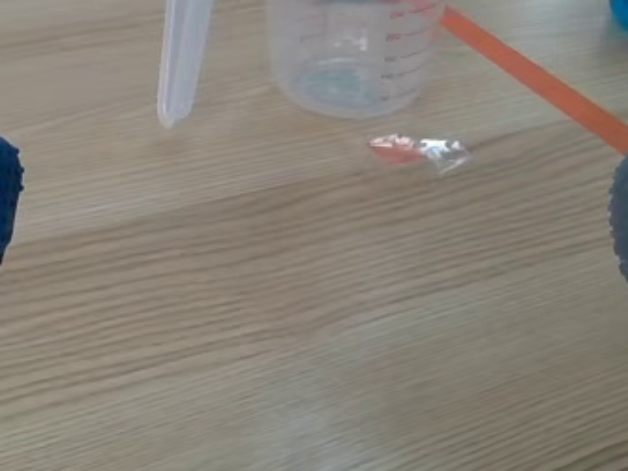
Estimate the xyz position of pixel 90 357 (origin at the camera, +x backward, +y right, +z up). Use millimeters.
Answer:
(-236, -72, -39)

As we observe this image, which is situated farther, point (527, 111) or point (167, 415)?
point (527, 111)

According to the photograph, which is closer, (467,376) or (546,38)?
(467,376)

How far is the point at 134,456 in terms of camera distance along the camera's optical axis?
0.687ft

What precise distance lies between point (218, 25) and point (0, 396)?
28.2 cm

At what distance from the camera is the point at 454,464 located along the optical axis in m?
0.21

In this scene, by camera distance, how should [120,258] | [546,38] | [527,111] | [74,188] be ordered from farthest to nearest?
[546,38]
[527,111]
[74,188]
[120,258]

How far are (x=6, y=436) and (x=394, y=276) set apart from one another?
0.14m

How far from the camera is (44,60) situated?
39.2 centimetres

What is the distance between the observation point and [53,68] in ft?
1.27

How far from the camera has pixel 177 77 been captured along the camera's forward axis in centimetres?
31.8

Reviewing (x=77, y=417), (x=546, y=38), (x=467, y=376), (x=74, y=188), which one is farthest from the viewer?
(x=546, y=38)

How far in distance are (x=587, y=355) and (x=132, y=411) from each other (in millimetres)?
145

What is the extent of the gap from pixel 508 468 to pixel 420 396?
0.104ft

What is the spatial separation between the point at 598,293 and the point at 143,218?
0.562ft

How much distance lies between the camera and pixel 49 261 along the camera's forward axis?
0.27 meters

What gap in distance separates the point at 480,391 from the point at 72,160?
0.20 meters

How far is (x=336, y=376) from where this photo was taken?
0.775ft

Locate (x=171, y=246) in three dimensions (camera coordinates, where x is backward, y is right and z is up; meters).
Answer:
(-0.279, -0.055, -0.004)

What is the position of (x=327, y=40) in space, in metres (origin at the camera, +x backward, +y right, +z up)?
(-0.322, 0.006, 0.086)

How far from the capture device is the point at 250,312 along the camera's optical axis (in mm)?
256

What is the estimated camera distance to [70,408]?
22.0 cm

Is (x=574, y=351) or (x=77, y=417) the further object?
(x=574, y=351)
